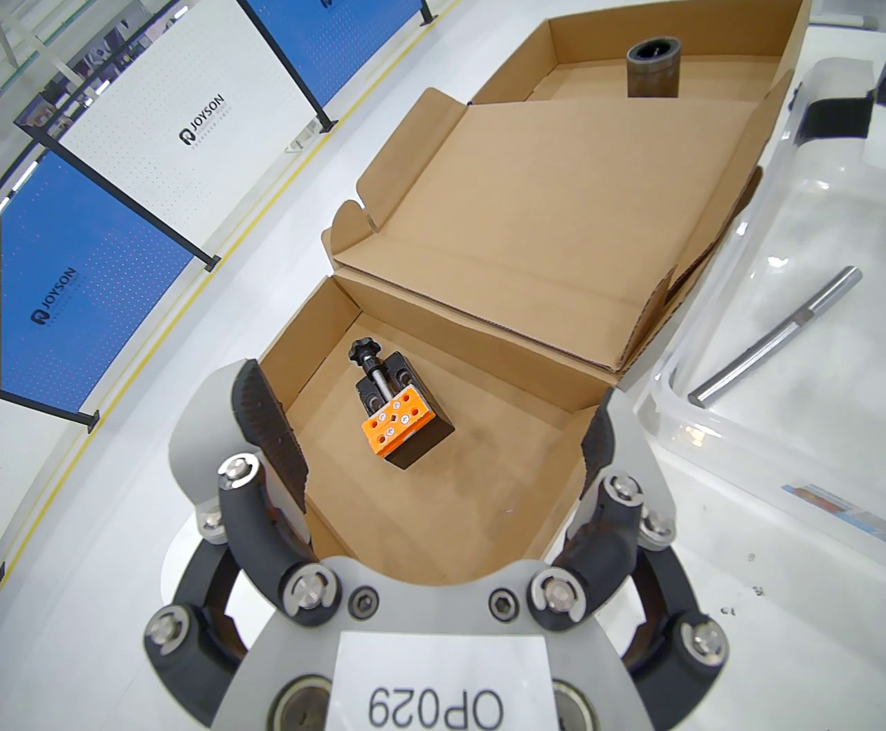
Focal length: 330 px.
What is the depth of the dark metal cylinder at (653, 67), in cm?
31.2
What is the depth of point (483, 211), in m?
0.32
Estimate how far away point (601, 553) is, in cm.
6.8
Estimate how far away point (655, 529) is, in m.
0.08
